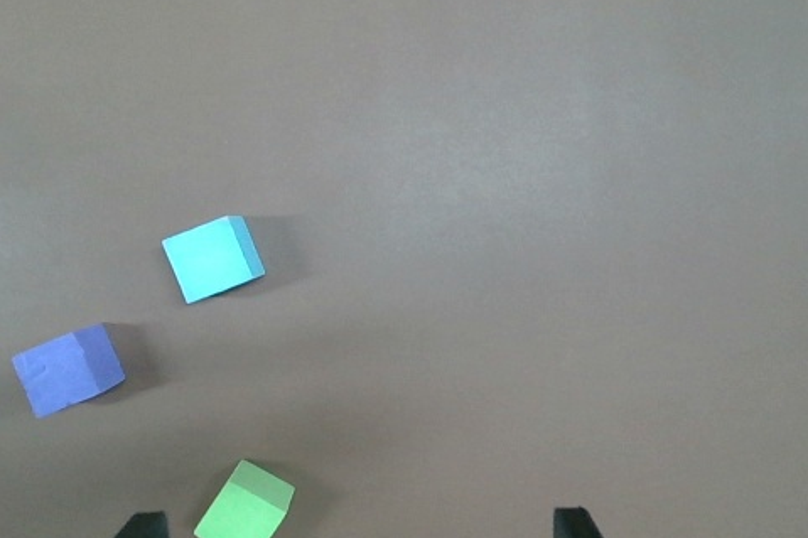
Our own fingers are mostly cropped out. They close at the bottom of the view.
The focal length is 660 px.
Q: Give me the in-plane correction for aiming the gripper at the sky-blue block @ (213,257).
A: Jog 5.9 inches to the left and 1.3 inches up.
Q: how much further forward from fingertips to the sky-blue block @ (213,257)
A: About 15.8 inches, forward only.
